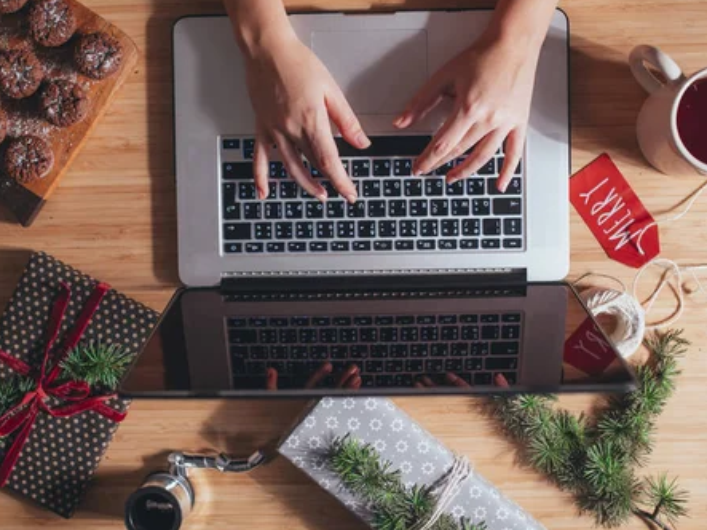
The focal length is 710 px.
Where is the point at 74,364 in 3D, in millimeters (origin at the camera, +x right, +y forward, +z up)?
(-360, 923, -128)

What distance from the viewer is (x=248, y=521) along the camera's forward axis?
955 mm

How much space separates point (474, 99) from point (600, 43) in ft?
0.73

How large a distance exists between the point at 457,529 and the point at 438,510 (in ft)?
0.12

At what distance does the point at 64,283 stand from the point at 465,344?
1.73 feet

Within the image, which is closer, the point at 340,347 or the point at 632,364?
the point at 340,347

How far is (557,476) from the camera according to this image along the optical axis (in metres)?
0.92

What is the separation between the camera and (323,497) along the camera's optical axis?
95cm

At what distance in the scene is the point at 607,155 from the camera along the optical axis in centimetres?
92

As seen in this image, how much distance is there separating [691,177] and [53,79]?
834 millimetres

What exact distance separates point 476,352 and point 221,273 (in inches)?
13.2

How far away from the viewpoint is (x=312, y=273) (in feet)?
2.90

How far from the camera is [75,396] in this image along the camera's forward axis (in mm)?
925

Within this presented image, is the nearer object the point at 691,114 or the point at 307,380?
the point at 307,380

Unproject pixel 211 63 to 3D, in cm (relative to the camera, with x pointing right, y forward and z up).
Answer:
(-18, 89, 25)

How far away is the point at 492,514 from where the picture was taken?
89 centimetres

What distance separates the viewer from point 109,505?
3.14ft

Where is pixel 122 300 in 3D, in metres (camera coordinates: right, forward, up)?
(-0.30, 0.93, -0.05)

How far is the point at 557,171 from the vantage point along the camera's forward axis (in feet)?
2.85

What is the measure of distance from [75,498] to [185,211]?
407 millimetres

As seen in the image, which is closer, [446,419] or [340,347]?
[340,347]
